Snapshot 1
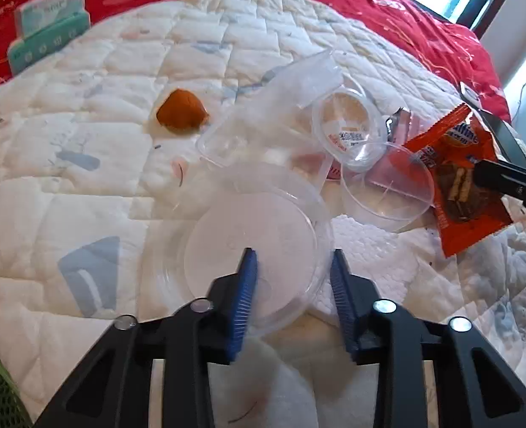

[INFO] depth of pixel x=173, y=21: 0.292 meters
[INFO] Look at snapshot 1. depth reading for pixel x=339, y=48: 0.340 meters
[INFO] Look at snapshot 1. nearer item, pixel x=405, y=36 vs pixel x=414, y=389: Pixel x=414, y=389
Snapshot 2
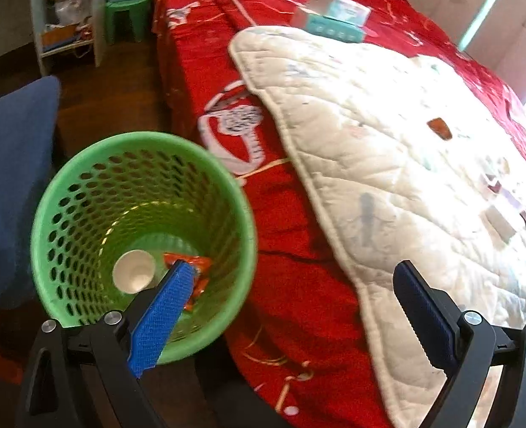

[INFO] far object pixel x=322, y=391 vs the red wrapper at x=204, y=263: The red wrapper at x=204, y=263
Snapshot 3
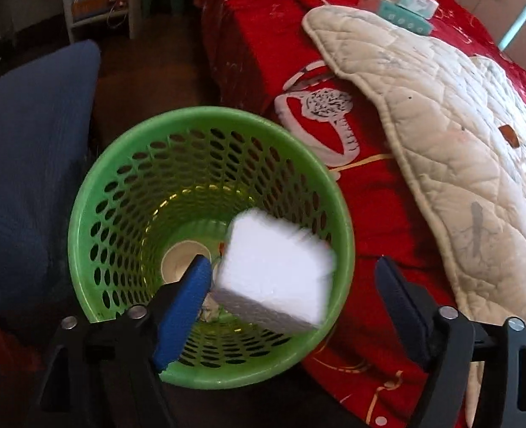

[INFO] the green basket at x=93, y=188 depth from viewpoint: 0.209 meters
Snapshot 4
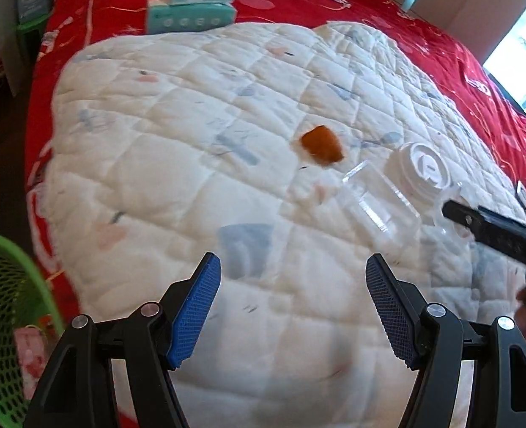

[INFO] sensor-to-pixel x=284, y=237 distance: 0.200 meters
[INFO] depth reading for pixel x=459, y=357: 0.048 meters
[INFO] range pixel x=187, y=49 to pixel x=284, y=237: 0.272 meters
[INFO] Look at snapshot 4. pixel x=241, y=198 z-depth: 0.202 meters
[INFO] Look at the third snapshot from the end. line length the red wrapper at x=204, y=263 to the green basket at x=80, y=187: 0.235 meters
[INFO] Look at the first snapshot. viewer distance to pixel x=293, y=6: 0.421 meters
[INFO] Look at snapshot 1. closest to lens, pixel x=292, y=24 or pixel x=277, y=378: Pixel x=277, y=378
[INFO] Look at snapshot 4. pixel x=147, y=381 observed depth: 0.051 meters
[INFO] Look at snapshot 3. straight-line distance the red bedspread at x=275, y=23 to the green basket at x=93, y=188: 0.408 meters
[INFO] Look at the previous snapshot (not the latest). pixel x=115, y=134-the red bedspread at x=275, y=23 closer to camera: The red bedspread at x=275, y=23
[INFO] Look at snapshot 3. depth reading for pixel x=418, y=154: 0.213 meters
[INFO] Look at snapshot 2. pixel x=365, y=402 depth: 0.170 meters
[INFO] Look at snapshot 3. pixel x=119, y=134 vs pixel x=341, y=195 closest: Pixel x=341, y=195
